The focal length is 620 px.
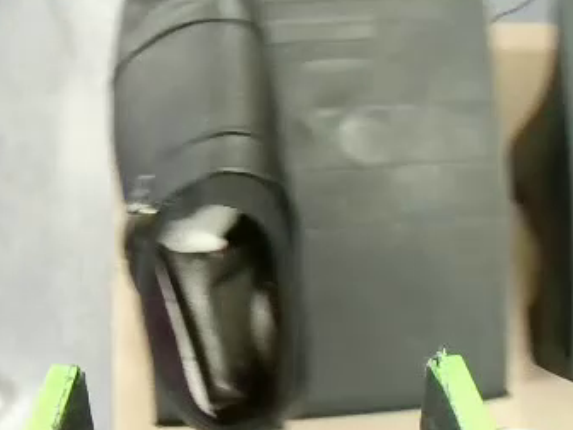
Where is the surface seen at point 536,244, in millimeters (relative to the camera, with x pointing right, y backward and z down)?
(176, -411, 21)

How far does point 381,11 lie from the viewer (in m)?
0.345

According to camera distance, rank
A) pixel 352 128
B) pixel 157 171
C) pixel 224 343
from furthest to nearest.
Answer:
pixel 352 128 > pixel 224 343 > pixel 157 171

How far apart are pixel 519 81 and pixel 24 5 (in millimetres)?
1422

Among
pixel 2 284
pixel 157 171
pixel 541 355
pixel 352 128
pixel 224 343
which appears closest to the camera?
pixel 157 171

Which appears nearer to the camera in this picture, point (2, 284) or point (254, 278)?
point (254, 278)

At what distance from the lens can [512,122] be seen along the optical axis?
1.479 ft

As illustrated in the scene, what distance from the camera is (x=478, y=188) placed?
0.349 m

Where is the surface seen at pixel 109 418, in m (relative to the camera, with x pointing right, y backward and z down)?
(-0.366, -1.215, 0.432)

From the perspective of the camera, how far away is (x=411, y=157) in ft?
1.142

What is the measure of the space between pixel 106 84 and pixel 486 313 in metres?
1.252

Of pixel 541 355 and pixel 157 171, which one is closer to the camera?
pixel 157 171

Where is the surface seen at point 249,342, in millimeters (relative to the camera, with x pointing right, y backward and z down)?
(-17, -297, 62)

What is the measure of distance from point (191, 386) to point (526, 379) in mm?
245

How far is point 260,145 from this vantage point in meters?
0.272

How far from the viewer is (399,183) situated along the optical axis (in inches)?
13.70

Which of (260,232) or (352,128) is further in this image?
(352,128)

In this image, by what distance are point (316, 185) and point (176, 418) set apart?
0.157 m

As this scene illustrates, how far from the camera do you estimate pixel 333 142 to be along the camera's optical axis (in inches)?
13.61

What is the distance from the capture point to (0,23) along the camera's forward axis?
1468 millimetres

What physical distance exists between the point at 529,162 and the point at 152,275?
276mm

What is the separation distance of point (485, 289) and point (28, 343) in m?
1.163

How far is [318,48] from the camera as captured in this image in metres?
0.343
